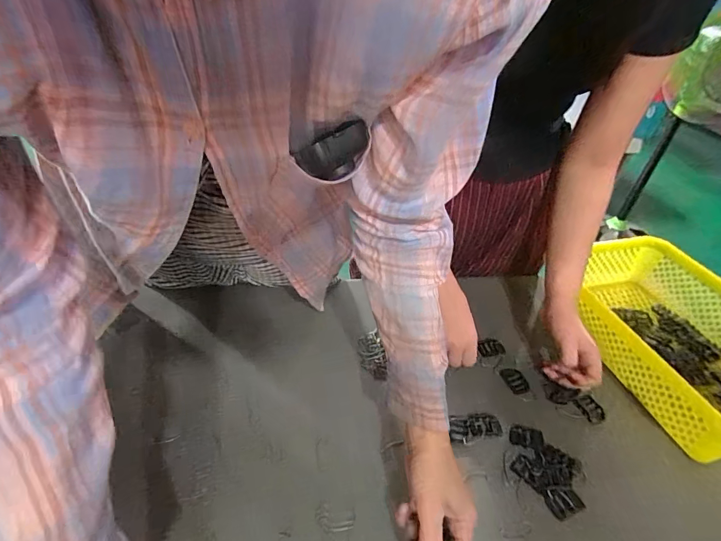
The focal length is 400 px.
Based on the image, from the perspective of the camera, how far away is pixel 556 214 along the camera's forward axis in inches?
22.57

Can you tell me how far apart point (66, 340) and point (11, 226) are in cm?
7.5

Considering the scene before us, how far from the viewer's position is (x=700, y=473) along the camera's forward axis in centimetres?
48.3

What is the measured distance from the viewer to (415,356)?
1.239 ft

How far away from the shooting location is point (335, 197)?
0.466 meters

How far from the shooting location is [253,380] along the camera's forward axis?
0.533 m

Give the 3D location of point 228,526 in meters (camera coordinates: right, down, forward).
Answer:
(-0.128, 0.249, 0.393)

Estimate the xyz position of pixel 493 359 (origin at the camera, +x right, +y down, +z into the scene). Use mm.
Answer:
(194, 130, 589)

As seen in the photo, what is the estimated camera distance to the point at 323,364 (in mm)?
560

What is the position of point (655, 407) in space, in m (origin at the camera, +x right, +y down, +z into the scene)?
(0.380, 0.177, 0.520)

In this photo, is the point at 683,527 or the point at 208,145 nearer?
the point at 208,145

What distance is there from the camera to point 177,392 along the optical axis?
0.505 metres

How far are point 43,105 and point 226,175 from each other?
0.114m

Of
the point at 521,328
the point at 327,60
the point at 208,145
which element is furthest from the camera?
the point at 521,328

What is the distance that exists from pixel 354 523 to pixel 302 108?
386 millimetres

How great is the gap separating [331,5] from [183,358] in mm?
461

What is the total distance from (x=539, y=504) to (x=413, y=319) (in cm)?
25.6

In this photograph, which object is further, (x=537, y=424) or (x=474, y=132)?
(x=537, y=424)

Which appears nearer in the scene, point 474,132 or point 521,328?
point 474,132

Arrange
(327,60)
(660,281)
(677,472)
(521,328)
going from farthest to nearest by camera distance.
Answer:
(660,281) → (521,328) → (677,472) → (327,60)

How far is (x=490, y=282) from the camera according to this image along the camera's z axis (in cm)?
72.3

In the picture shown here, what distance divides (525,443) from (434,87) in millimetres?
425

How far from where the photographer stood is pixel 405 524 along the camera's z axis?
376 mm
